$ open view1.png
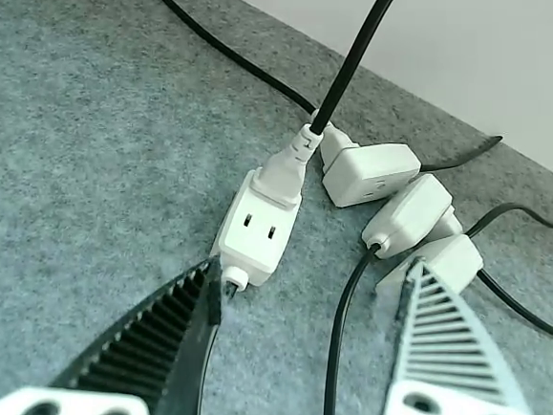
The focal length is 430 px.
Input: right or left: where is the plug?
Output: Right.
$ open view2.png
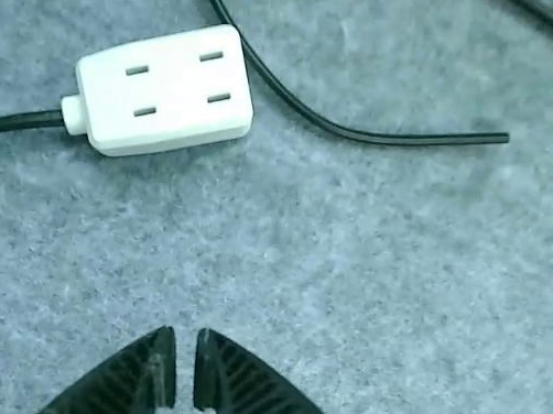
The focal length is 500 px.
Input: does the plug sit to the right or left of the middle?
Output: Left.
